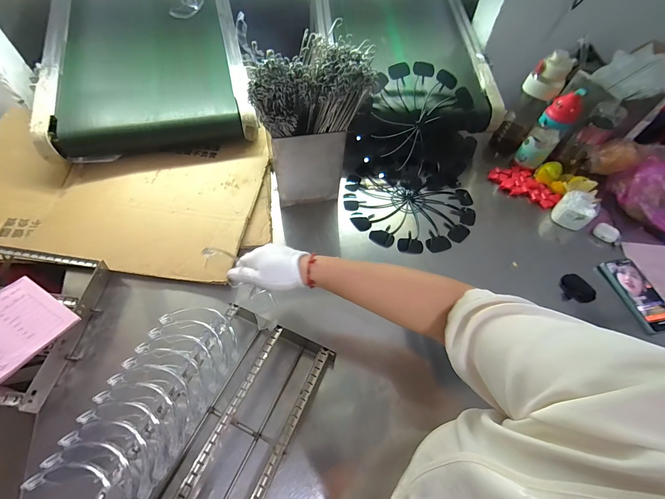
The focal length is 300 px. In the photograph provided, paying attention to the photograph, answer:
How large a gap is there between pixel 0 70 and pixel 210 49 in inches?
19.35

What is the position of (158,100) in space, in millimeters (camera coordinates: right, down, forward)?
(-433, -371, 737)

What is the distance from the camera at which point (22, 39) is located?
0.77 m

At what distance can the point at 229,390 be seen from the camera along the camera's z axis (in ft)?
1.64

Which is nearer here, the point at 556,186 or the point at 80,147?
the point at 80,147

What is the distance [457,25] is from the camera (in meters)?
0.91

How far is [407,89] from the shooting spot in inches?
30.44

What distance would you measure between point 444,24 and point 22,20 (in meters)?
1.17

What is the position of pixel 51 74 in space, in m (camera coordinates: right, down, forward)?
(-0.688, -0.427, 0.723)

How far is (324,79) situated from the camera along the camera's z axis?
490mm

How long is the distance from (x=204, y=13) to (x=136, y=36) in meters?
0.20

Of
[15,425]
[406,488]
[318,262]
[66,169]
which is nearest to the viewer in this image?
[406,488]

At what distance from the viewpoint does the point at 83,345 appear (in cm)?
52.5

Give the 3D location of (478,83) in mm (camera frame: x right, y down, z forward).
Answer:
(411, -468, 833)

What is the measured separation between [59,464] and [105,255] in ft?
1.16

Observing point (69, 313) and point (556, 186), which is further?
point (556, 186)

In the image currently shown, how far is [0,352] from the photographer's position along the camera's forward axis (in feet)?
1.43

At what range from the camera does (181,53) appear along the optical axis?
0.83 m

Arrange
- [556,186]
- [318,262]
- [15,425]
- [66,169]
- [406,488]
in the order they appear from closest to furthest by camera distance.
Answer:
1. [406,488]
2. [318,262]
3. [15,425]
4. [66,169]
5. [556,186]

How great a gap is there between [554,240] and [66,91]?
1255mm

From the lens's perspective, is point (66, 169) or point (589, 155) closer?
point (66, 169)

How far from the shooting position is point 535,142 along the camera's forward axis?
780 mm

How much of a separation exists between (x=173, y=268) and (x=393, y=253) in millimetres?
464
